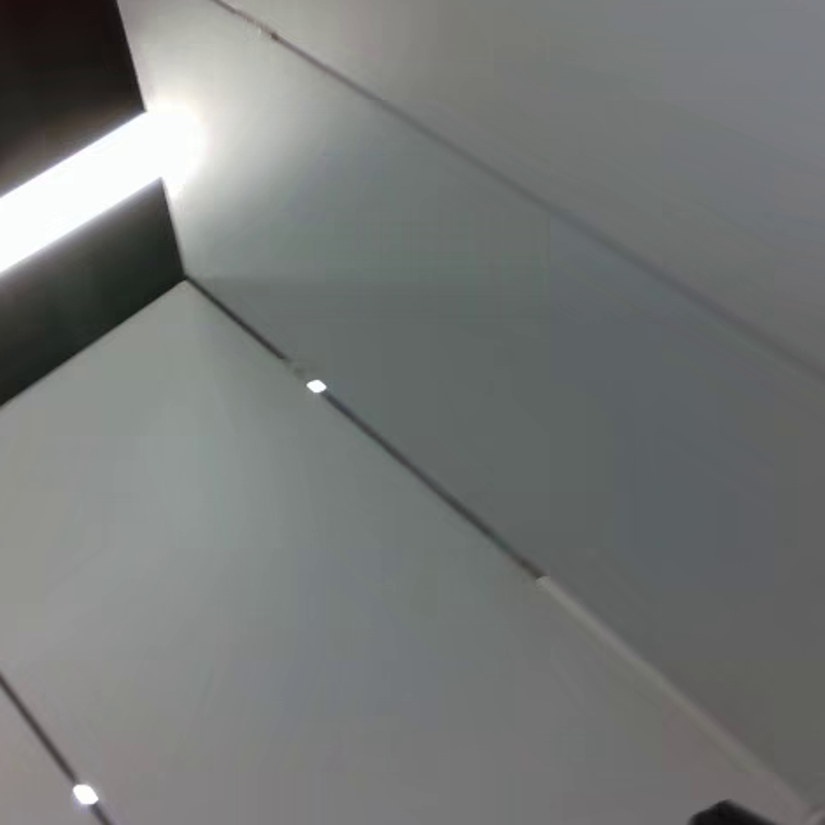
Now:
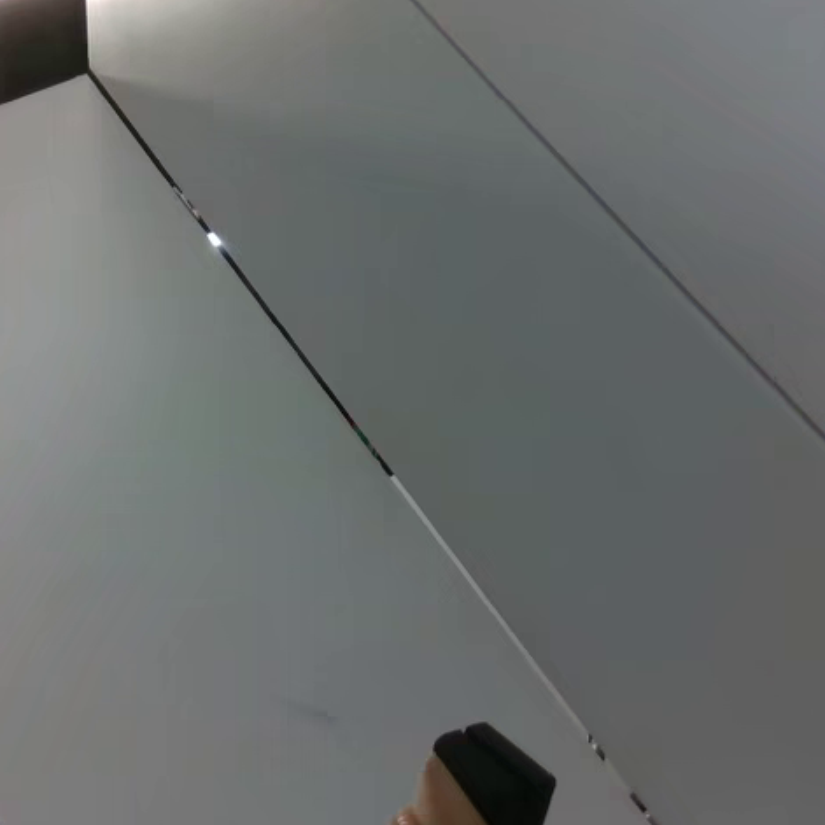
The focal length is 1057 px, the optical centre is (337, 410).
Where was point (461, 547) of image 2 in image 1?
[627, 636]
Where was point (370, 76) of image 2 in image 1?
[434, 223]
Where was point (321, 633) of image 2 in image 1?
[510, 749]
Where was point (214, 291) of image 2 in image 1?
[335, 443]
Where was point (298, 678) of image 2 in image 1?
[498, 799]
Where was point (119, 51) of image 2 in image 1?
[209, 251]
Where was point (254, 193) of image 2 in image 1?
[353, 347]
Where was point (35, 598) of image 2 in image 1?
[234, 766]
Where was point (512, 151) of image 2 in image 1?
[579, 258]
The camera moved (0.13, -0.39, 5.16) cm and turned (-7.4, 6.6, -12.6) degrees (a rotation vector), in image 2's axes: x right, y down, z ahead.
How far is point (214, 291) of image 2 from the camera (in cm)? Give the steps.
Same point in image 1: (335, 443)
Lens distortion: small
With the camera's turn undone = (335, 443) rotated by (7.4, -6.6, 12.6) degrees = (221, 292)
Parallax in x = 221 − 214 = 7 px, too small to triangulate
Depth by eye ≈ 102.0 cm
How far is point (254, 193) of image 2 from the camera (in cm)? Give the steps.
Same point in image 1: (353, 347)
Lens distortion: small
With the camera's turn undone = (353, 347) rotated by (7.4, -6.6, 12.6) degrees = (260, 200)
Parallax in y = 200 − 193 = 7 px, too small to triangulate
Depth by eye ≈ 93.7 cm
